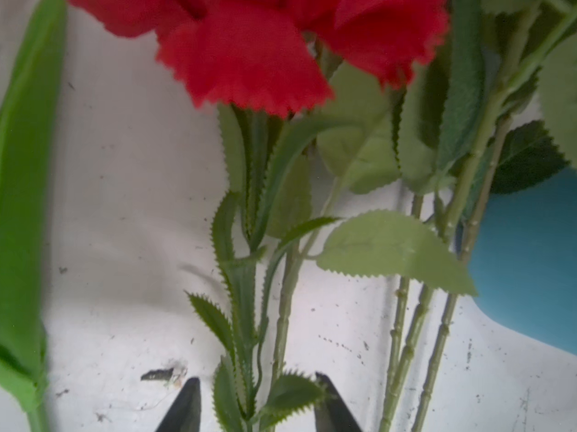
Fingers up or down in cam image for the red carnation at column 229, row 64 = up
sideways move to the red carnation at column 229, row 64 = left 0.5 centimetres
